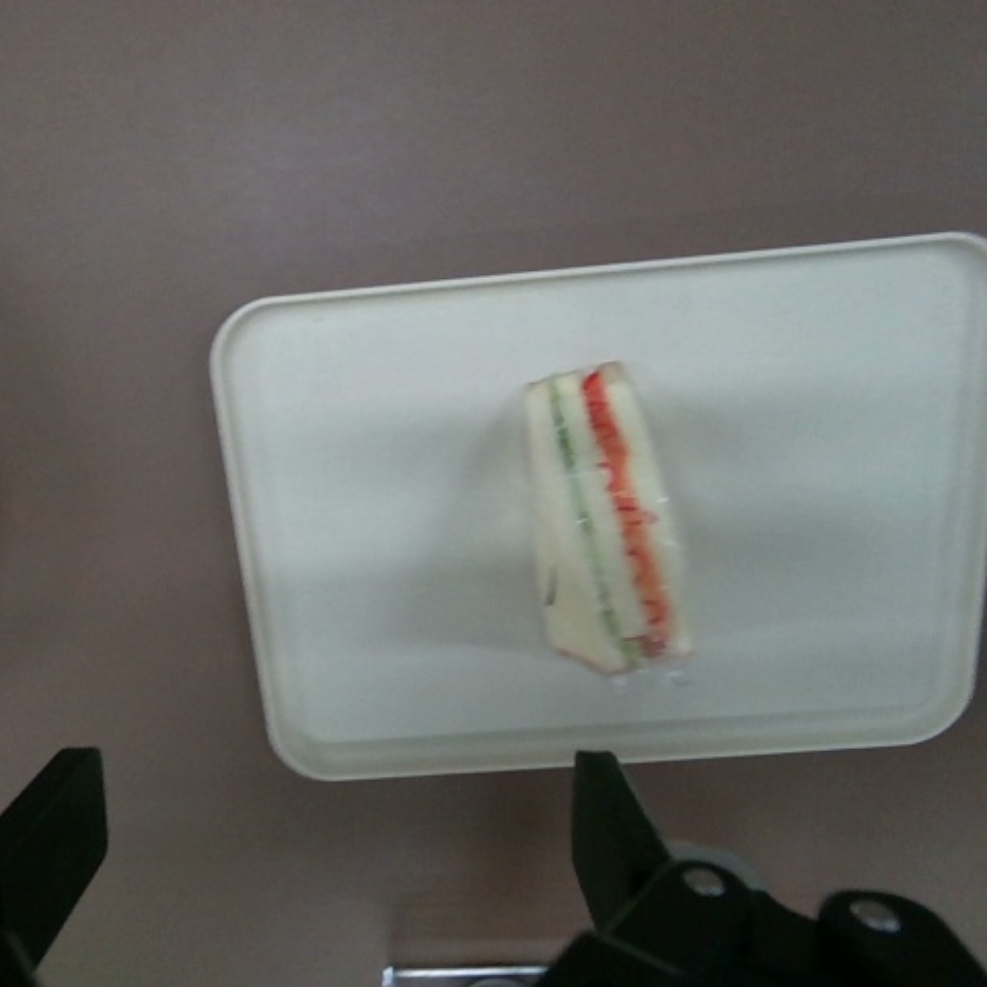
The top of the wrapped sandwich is 10.3 cm above the work surface.
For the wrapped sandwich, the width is 5.8 cm.
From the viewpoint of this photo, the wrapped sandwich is 34.1 cm away.
